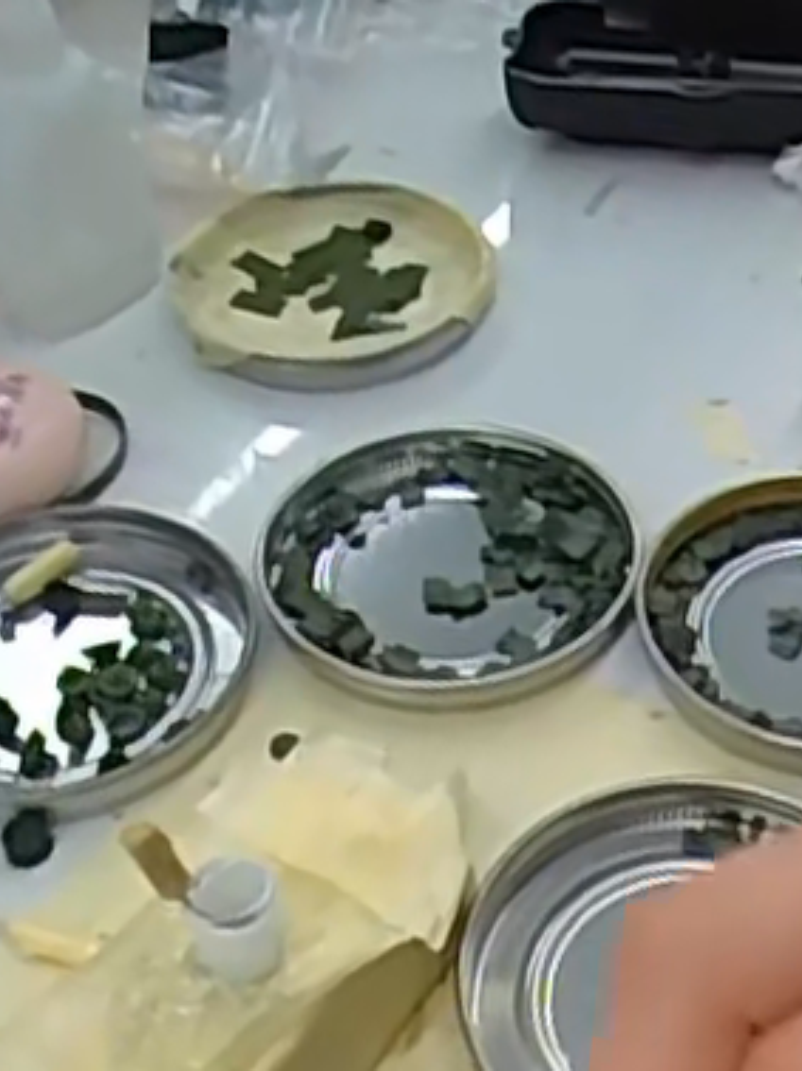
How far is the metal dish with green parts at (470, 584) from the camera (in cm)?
36.9
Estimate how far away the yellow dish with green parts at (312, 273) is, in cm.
44.1
